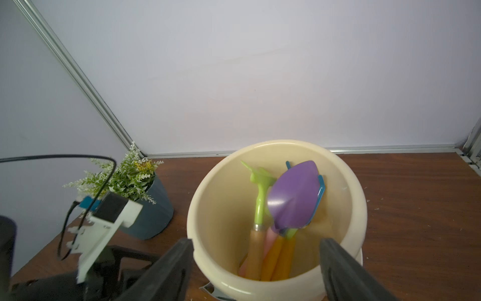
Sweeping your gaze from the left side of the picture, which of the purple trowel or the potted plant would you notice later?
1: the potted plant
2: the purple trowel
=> 2
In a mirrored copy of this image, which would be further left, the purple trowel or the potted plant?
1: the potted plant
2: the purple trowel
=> 2
